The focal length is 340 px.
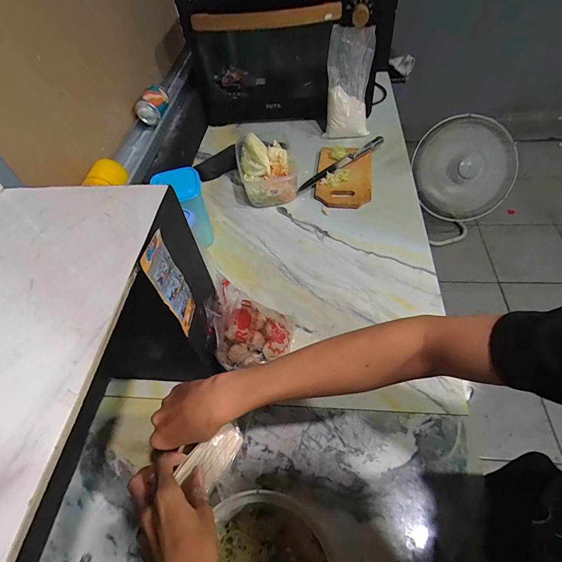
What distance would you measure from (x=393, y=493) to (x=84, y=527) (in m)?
0.429

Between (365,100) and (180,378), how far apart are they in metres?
0.837

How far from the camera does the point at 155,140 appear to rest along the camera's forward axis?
32.80 inches

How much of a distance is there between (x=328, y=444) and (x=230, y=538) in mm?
177

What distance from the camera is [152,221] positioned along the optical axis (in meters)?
0.367

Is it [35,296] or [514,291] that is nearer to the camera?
[35,296]

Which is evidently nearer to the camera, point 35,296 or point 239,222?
point 35,296

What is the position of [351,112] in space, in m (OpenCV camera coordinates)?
(0.186, -0.443, 0.907)

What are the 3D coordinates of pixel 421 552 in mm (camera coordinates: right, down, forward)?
(177, 342, 434)

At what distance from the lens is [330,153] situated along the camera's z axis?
0.882 m

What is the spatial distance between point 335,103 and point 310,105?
0.332 ft

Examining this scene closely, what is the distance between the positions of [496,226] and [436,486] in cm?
162.0

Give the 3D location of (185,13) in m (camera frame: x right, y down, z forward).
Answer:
(-0.291, -0.816, 1.053)

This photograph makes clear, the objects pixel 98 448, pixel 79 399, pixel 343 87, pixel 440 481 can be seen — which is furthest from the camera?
pixel 343 87

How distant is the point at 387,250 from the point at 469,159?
3.553 feet

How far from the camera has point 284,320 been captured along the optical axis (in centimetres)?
59.2

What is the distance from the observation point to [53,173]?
2.554 feet

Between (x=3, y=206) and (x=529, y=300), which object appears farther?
(x=529, y=300)

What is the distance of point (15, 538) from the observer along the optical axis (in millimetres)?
211

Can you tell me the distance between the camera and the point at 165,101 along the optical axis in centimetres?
85.8

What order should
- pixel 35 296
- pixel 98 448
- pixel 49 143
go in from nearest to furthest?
pixel 35 296 < pixel 98 448 < pixel 49 143

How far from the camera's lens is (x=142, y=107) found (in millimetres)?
827

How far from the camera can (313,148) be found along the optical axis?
1.006 meters
